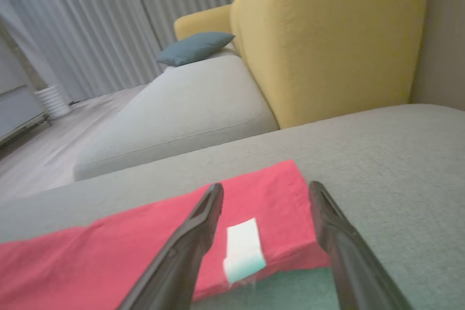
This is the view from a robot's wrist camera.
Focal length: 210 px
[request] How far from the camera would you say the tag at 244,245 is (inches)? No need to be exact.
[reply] 6 in.
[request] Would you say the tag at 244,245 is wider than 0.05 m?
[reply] Nope.
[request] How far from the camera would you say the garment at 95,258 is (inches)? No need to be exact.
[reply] 7 in.
